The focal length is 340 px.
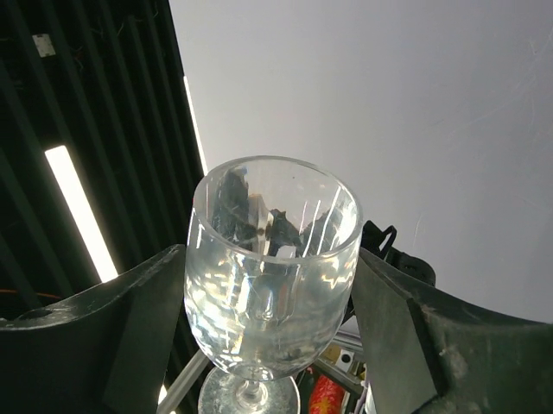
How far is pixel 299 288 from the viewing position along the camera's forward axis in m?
0.115

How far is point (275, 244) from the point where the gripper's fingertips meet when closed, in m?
0.020

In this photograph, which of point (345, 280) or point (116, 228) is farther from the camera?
point (116, 228)

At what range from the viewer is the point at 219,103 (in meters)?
0.744

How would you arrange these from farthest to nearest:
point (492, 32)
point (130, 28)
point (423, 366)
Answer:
point (130, 28)
point (492, 32)
point (423, 366)

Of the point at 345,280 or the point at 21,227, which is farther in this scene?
the point at 21,227

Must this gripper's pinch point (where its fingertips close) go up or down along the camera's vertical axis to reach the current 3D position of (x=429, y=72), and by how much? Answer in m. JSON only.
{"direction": "up", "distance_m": 0.238}

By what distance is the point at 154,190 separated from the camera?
9.467 ft

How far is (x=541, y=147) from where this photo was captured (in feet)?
1.695

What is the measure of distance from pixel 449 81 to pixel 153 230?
105.42 inches

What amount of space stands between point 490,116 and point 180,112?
9.602ft

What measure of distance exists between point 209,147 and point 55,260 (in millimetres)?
1488

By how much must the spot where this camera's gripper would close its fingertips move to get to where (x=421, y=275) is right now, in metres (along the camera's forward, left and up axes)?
(0.229, -0.170, -0.055)

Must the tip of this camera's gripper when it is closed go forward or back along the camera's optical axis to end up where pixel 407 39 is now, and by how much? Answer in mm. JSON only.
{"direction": "forward", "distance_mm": 377}

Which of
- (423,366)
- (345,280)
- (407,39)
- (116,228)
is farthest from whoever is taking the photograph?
(116,228)

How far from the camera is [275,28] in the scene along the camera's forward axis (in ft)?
2.012

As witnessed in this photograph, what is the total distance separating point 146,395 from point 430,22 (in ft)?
1.944

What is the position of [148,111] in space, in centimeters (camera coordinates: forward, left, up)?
(270.2, 98.9, 79.5)

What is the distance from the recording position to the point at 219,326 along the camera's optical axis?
0.123 m

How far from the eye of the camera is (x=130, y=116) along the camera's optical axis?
2.449 m

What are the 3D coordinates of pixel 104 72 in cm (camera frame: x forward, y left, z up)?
(210.4, 104.9, 86.5)

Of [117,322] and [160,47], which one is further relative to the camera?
[160,47]

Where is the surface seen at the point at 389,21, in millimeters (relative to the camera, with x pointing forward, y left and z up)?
(526, -184, 296)

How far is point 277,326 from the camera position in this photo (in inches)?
4.76

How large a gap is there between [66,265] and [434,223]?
2043 mm

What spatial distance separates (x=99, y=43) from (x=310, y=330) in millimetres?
2446

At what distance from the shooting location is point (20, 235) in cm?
170.6
